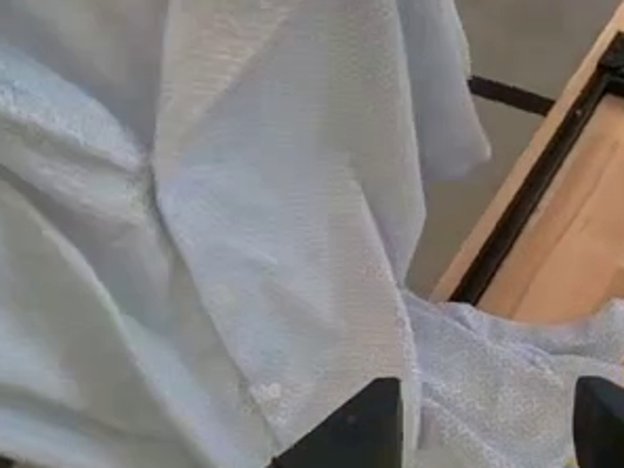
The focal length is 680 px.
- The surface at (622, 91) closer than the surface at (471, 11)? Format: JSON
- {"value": true}
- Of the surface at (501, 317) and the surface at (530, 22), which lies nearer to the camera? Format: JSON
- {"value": "surface at (501, 317)"}
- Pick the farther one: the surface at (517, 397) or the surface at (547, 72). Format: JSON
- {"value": "surface at (547, 72)"}
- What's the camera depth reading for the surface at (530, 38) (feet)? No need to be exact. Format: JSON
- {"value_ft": 7}
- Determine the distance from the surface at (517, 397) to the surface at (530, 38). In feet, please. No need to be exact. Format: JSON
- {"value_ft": 6}
